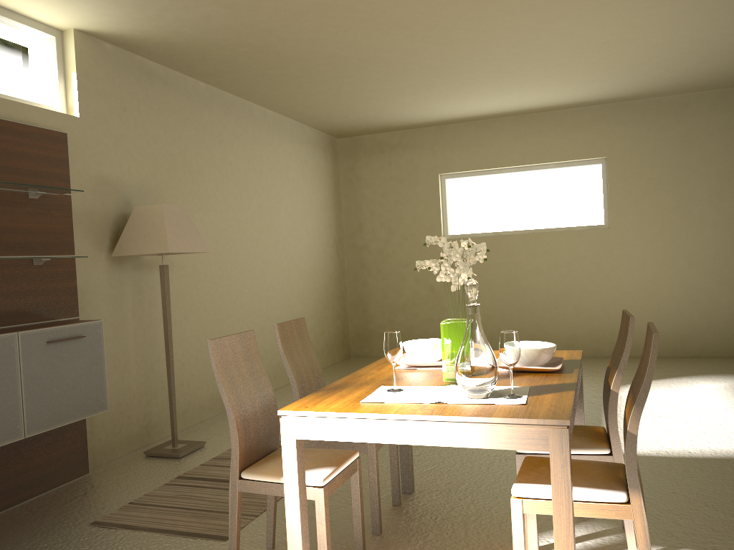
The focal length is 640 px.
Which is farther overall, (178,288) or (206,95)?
(206,95)

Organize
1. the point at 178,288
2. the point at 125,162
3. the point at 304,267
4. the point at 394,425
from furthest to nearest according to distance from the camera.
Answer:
the point at 304,267 → the point at 178,288 → the point at 125,162 → the point at 394,425

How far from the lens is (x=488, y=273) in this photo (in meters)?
8.02

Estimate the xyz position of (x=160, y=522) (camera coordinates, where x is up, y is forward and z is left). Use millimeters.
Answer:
(-1294, 3321, 1077)

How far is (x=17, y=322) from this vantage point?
3750 mm

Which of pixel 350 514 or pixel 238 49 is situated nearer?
pixel 350 514

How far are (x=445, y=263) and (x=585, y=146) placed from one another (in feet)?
18.6

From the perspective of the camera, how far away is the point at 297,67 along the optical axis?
544 cm

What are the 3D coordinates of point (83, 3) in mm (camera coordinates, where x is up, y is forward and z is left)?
(1679, 3924, 1750)

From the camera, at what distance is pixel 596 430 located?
114 inches

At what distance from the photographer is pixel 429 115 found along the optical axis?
7.56 m

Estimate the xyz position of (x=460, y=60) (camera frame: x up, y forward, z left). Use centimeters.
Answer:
(186, 549, -81)

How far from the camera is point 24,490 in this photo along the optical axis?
3746mm

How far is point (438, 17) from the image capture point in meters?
4.48

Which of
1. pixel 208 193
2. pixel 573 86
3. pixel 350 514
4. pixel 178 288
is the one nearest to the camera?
pixel 350 514

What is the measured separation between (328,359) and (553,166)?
12.0 ft

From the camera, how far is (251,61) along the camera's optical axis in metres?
5.22

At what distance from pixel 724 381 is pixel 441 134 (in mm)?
4295

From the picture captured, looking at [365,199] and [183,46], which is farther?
[365,199]

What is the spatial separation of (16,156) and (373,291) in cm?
533

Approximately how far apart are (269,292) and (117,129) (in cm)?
250

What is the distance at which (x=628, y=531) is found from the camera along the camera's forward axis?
2.64 meters

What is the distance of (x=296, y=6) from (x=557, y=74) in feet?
9.89
